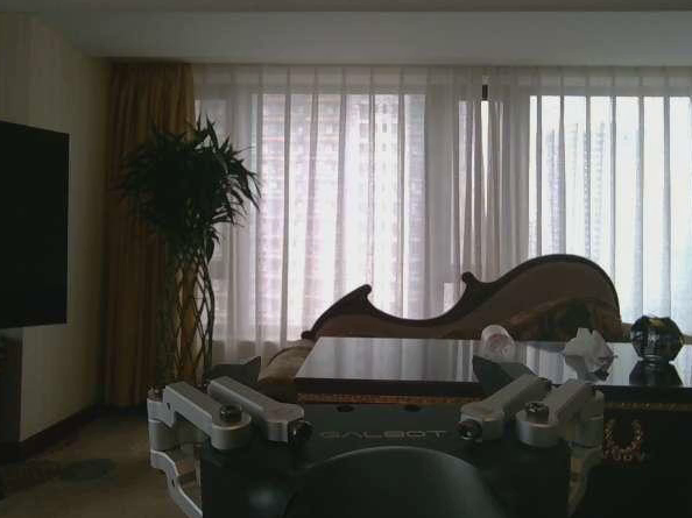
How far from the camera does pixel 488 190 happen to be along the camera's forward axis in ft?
10.030

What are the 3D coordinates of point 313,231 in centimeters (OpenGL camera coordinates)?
(-21.7, 18.7, -305.6)

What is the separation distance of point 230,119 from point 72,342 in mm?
1702

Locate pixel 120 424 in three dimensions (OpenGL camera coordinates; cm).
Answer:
(-137.5, -100.9, -276.3)

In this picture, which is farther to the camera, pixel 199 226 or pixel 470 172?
pixel 470 172

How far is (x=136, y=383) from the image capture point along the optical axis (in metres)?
2.920

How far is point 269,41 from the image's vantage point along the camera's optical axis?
2583mm

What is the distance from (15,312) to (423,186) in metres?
2.349

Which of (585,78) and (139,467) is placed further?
(585,78)

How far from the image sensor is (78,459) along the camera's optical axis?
2306 millimetres

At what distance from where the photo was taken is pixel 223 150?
2403 mm

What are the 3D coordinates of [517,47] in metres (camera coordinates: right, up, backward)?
(0.979, 1.212, -2.604)

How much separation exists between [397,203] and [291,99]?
993 millimetres

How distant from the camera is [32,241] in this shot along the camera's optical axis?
6.771 feet

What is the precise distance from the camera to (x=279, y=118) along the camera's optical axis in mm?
3066

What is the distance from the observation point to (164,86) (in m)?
2.935

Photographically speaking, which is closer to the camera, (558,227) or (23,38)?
(23,38)

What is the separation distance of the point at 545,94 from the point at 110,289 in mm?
3130

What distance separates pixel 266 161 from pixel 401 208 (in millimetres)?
957

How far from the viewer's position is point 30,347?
7.564 feet

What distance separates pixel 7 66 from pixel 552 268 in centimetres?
294.7
